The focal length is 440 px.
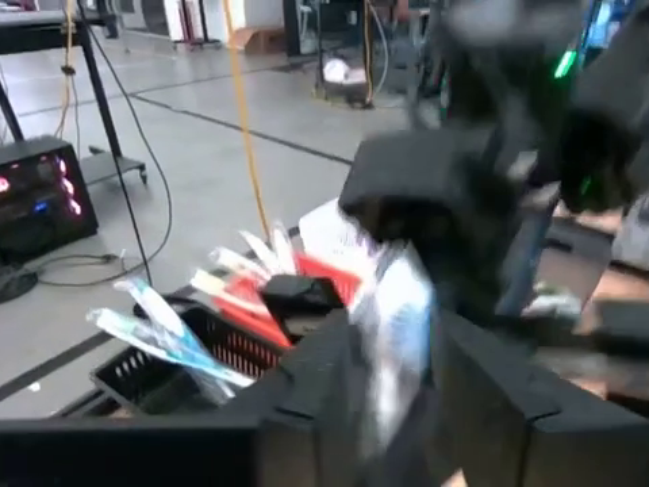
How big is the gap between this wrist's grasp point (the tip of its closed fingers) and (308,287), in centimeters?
10.6

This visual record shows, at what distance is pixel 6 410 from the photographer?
1.394m

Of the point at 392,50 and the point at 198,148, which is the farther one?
the point at 392,50

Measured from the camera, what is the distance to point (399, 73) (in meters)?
4.382

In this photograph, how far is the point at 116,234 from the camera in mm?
2309

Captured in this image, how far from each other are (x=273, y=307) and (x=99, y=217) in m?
2.563

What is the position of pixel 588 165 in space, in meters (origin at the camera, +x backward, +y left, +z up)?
(-0.220, -0.138, 0.041)

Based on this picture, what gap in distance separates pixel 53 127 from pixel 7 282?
6.015 feet

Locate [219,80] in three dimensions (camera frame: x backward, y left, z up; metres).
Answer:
(-5.320, 1.246, 1.952)

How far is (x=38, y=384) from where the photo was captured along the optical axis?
1474 mm

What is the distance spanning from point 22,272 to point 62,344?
58.6 centimetres

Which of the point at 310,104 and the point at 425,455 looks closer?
the point at 425,455

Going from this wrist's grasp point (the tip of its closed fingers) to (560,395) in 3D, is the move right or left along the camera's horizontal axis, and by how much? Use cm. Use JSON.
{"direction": "right", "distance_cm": 1.9}

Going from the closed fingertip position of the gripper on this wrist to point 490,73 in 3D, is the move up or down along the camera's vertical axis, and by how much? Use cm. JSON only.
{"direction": "up", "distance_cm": 8.9}

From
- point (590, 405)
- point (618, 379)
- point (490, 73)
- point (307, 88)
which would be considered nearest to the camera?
point (590, 405)

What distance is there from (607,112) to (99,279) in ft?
6.914

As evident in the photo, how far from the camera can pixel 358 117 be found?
4001 millimetres

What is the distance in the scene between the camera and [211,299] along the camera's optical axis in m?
0.420

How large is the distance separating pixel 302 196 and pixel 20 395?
5.407 feet

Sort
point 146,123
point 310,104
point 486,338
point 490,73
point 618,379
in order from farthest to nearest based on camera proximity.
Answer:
1. point 310,104
2. point 146,123
3. point 490,73
4. point 618,379
5. point 486,338

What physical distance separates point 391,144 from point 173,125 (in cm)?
407.4

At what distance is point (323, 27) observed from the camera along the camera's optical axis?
4672 mm

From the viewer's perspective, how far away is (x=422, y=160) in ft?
0.490

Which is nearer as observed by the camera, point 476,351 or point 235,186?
point 476,351

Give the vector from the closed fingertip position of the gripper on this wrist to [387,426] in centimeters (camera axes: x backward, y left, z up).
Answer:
(-3.0, -0.4, -3.9)

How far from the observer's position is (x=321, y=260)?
47.1cm

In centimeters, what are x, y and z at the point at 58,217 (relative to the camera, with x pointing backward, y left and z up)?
(-220.3, 129.9, 12.9)
